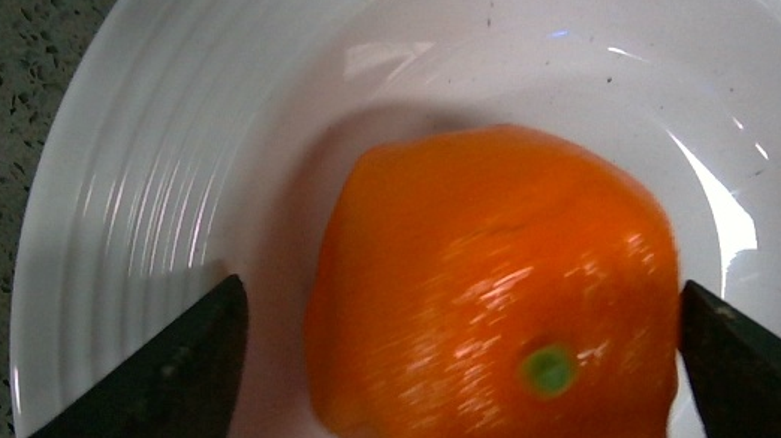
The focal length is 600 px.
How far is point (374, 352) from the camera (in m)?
0.084
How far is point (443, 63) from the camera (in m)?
0.130
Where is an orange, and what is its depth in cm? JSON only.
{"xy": [489, 328], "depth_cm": 8.3}
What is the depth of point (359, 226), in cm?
9.4
